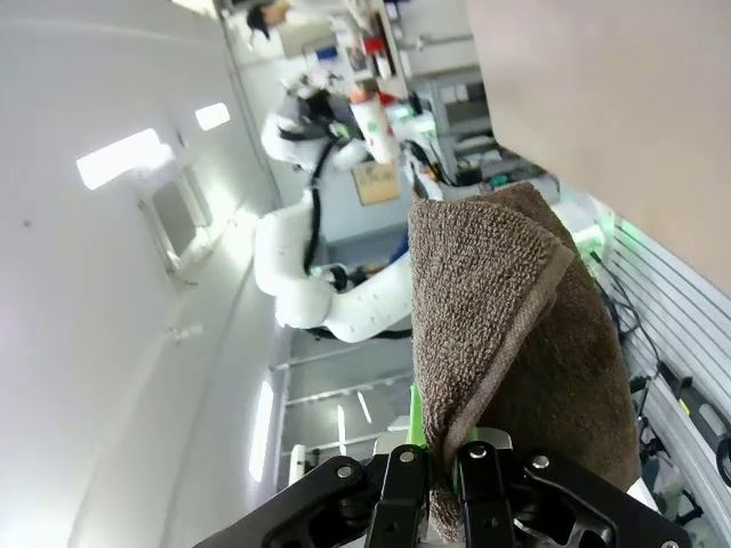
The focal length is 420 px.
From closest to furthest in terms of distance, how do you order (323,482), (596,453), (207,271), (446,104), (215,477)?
(323,482)
(596,453)
(446,104)
(215,477)
(207,271)

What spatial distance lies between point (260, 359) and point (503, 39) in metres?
3.563

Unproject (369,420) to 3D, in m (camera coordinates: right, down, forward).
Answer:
(0.082, 1.216, 3.602)

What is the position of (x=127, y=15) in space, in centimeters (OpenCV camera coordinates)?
(-184.1, -213.2, 242.5)

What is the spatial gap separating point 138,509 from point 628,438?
2.294 metres

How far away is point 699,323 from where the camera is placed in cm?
52.3

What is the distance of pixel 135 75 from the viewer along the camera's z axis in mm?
2544

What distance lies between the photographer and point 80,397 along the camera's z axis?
5.246 feet

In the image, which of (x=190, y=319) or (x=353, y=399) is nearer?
(x=190, y=319)

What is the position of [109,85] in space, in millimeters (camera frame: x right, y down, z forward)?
(-1673, -1332, 2196)

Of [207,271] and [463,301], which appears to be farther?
[207,271]

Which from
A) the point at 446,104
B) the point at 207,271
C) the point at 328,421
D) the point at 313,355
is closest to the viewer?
the point at 446,104

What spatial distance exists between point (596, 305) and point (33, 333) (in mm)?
1971

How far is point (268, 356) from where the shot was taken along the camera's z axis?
4.025 metres

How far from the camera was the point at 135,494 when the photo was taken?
1.736 meters

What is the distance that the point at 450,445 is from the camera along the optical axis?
0.106 metres

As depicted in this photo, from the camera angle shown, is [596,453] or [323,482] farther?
[596,453]

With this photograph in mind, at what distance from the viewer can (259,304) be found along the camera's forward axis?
4.128 meters

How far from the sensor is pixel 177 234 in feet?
9.527

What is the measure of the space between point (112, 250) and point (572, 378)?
8.119ft

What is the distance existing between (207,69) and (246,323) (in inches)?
112.61

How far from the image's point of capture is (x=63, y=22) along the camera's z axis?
5.499ft

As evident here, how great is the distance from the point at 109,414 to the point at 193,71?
11.336 feet
